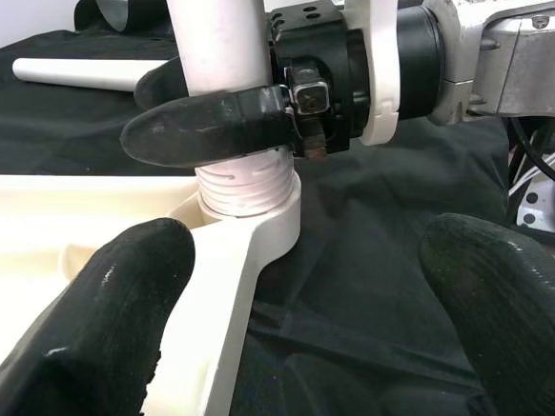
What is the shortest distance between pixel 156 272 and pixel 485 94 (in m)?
0.153

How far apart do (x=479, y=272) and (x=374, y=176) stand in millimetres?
192

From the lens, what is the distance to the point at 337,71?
0.143m

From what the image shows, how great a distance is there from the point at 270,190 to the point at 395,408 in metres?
0.104

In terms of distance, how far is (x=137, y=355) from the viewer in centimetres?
6.6

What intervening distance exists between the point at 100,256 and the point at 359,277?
0.150 metres

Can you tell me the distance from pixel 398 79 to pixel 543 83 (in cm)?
6.1

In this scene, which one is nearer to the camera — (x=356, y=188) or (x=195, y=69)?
(x=195, y=69)

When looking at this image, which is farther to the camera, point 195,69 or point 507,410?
point 195,69

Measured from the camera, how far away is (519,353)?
65 millimetres

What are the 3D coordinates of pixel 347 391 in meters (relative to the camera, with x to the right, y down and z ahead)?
(0.029, 0.076, 0.156)

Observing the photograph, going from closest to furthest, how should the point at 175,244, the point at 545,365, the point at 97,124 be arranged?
the point at 545,365, the point at 175,244, the point at 97,124

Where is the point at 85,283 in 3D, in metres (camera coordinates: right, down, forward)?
(-0.033, 0.013, 0.065)

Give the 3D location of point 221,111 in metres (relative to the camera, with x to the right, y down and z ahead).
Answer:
(-0.020, -0.034, 0.138)

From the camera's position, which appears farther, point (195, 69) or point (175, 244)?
point (195, 69)

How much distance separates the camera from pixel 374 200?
0.805 ft

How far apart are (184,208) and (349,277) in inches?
3.59

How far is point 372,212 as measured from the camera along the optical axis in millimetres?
236

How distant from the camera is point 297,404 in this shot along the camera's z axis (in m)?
0.152

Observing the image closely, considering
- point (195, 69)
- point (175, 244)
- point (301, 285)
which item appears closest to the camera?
point (175, 244)

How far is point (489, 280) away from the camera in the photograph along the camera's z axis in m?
0.073

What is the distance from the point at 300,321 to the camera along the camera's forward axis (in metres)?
0.181

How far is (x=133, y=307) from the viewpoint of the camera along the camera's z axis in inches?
2.60
